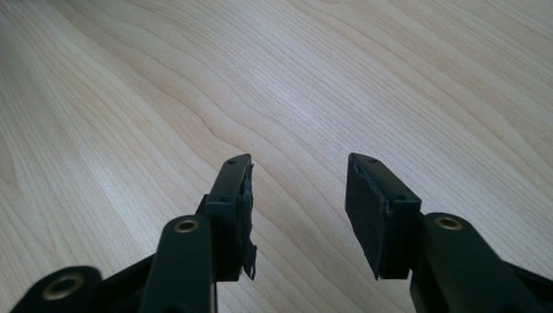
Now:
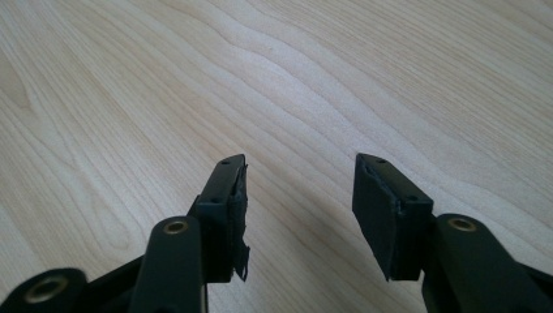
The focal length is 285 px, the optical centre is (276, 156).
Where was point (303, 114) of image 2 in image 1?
[276, 217]
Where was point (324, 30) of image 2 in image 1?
[304, 130]
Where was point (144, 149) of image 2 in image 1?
[122, 239]
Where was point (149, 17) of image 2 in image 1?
[139, 98]
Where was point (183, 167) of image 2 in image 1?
hidden
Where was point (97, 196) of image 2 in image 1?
hidden
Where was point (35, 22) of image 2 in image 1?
[30, 93]
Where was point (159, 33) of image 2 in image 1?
[148, 116]
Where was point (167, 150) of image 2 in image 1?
[144, 243]
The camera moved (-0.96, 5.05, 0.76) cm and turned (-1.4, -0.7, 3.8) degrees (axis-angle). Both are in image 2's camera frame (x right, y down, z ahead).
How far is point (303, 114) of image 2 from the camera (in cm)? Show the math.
In image 1: (276, 217)
Lens distortion: small
With the camera's turn undone = (276, 217) rotated by (1.4, 0.7, -3.8) degrees = (283, 210)
Shift in y = 210 - 114 = 96 px
Pixels from centre = 210 - 156 = 54 px
Depth = (focal length · move down - pixels from centre · move ahead) / shift = (285 · 5.05 - 54 · 0.76) / 96 = (1439.25 - 41.04) / 96 = 1398.21 / 96 = 14.6 cm
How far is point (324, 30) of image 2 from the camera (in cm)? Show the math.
In image 1: (304, 130)
Lens distortion: small
With the camera's turn undone = (304, 130) rotated by (1.4, 0.7, -3.8) degrees = (306, 121)
Shift in y = 121 - 30 = 91 px
Pixels from centre = 121 - 156 = -35 px
Depth = (focal length · move down - pixels from centre · move ahead) / shift = (285 · 5.05 - (-35) · 0.76) / 91 = (1439.25 - (-26.6)) / 91 = 1465.85 / 91 = 16.1 cm
